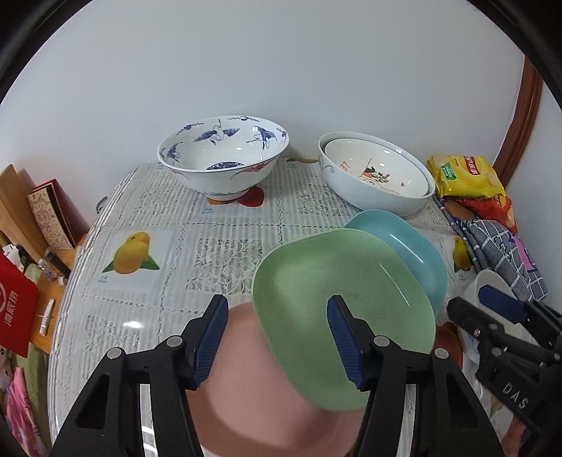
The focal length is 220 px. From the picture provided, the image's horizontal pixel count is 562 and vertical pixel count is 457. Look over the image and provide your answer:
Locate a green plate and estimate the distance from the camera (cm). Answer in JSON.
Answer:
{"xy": [310, 298], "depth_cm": 17.2}

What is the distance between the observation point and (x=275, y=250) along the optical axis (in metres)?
0.172

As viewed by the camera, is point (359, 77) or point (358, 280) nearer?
point (358, 280)

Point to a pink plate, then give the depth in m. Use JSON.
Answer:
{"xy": [246, 380], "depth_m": 0.154}

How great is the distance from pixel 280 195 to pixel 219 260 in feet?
0.448

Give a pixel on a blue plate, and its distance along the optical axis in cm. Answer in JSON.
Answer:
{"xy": [404, 243], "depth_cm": 23.9}

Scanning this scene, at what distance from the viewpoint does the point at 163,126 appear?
1.039ft

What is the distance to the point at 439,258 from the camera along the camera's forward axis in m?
0.208

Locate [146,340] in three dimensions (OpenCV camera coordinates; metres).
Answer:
(-0.128, 0.093, 0.168)

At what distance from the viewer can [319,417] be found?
0.137 m

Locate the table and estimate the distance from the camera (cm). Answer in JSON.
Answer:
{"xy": [158, 218], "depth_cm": 26.7}

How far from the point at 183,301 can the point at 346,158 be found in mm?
339

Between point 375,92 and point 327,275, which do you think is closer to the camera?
point 327,275

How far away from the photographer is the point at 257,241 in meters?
0.253

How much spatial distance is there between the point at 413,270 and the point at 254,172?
0.224m

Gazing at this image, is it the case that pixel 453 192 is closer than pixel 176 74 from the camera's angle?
No

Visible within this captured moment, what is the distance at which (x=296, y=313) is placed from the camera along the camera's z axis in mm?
162

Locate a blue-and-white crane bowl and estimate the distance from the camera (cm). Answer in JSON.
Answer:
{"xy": [225, 158], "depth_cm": 33.2}

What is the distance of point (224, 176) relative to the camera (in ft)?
0.723

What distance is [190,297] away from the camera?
0.202 metres

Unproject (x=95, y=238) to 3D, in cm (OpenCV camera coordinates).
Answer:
(-27.2, -1.0, 23.8)

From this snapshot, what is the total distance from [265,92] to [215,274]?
0.300m
